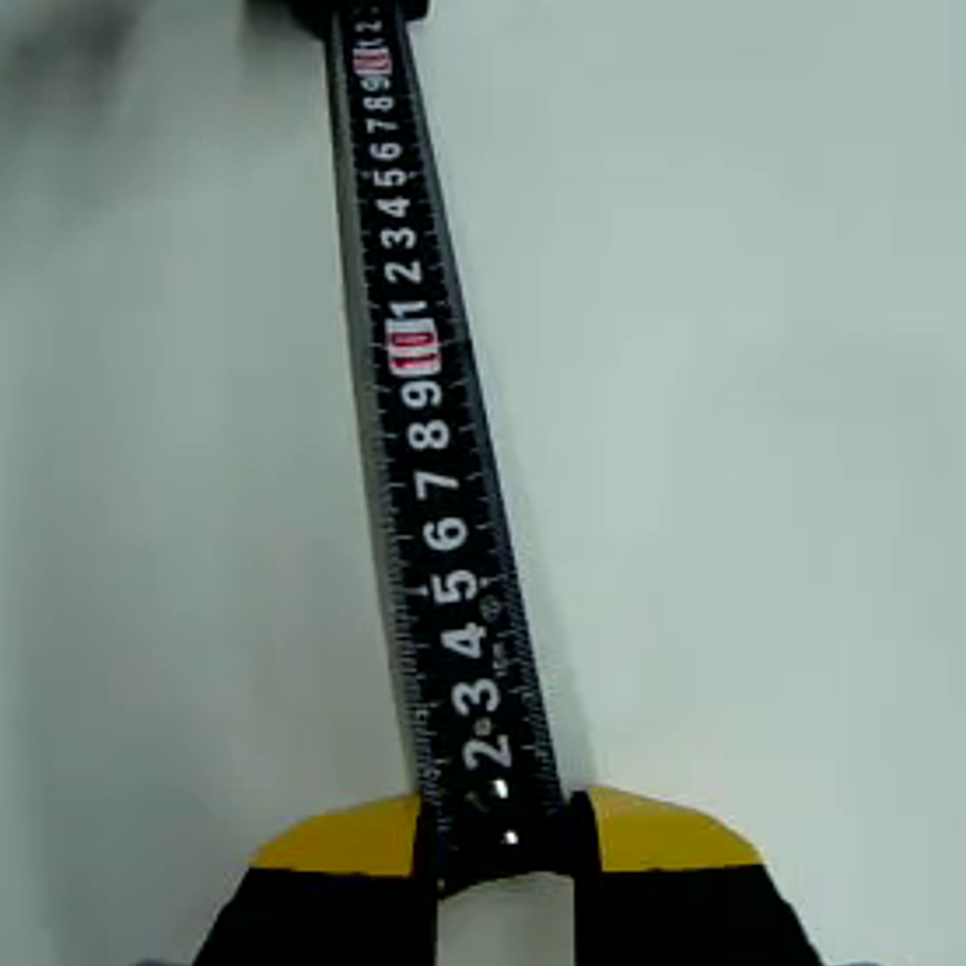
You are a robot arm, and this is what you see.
(1) Before the grasp: does the black tape measure at (467, 670) fit within a 50 mm grip aperture? Return a boolean.
Solution: True
(2) Need depth of the black tape measure at (467, 670) from the camera. No need to be exact.
Solution: I'd say 117 mm.
